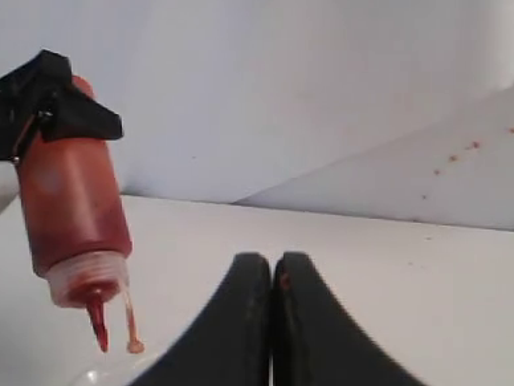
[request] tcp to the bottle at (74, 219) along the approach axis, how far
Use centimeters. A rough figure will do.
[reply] Roughly 31 cm.
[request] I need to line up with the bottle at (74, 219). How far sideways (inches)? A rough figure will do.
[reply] Just about 5 in left.
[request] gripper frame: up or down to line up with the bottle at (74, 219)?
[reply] Move the gripper down.
